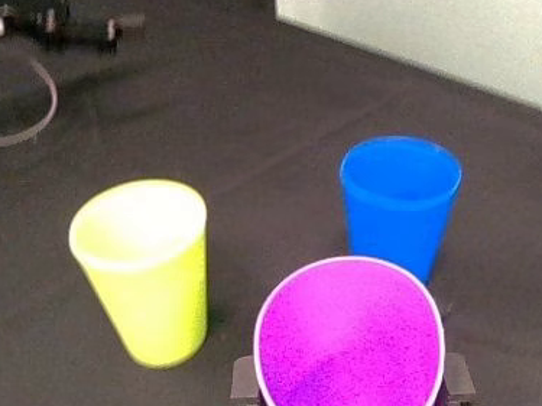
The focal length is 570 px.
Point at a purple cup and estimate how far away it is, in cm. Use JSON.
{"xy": [347, 335], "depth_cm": 19.2}
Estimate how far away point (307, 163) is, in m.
0.462
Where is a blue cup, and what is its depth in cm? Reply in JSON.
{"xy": [399, 181], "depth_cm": 34.3}
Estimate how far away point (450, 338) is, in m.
0.318
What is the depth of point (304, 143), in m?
0.487
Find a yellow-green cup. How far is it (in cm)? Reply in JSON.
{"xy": [139, 231], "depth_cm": 29.7}
